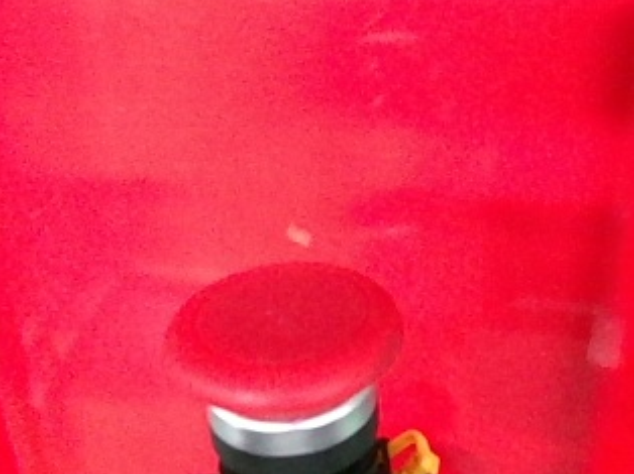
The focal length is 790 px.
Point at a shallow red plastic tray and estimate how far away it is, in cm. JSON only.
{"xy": [103, 53], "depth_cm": 22.7}
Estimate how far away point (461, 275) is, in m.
0.244
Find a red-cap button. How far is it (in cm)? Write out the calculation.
Location: (279, 341)
Opposite edges: (180, 376), (394, 304)
Span in the image = √((394 − 180)² + (376 − 304)²) = 226 px
True span ≈ 3.6 cm
Depth = focal length × true span / span in the image = 790 × 3.6 / 226 = 12.6 cm
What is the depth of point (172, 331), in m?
0.128
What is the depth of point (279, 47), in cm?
21.9
